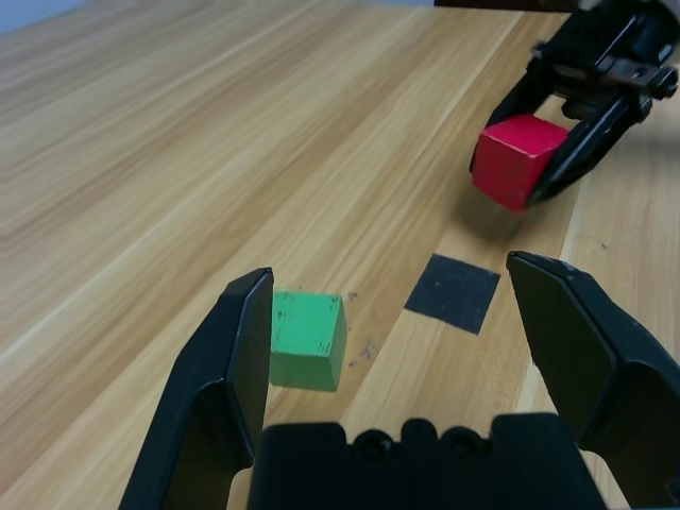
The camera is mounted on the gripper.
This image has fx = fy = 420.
Please compute the straight-line distance between pixel [443, 355] and pixel [652, 472]. Measure in cm. A rough figure will do. Leave out the unit.
=> 18
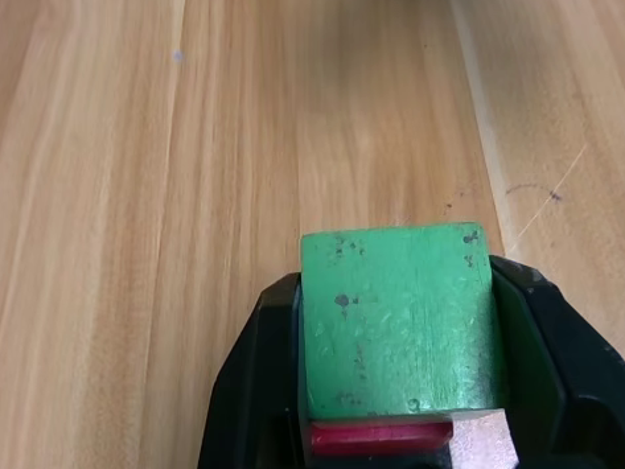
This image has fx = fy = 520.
Please compute the straight-line distance between pixel [418, 308] and pixel [79, 98]. Measure in cm. A rough figure will do. Leave out the unit.
=> 21
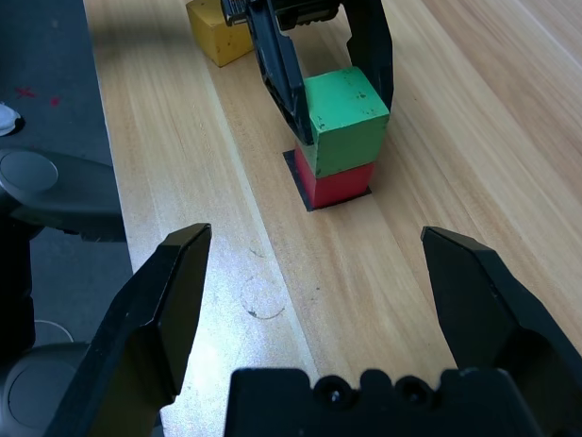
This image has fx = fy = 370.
Please compute the straight-line distance between pixel [36, 80] and pixel [407, 159]. Measure in cm. A rough figure will do. Leave out the unit.
=> 147
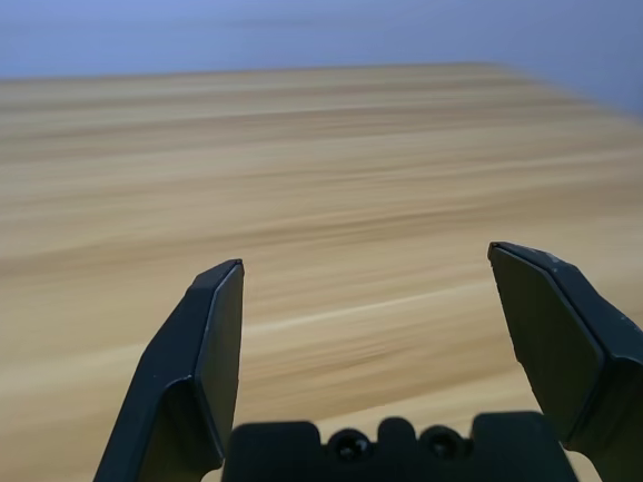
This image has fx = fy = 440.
Please compute the straight-line distance between pixel [616, 416] and pixel [527, 333]. Measure in cm. A rough figure will do. Leave out the unit.
=> 3
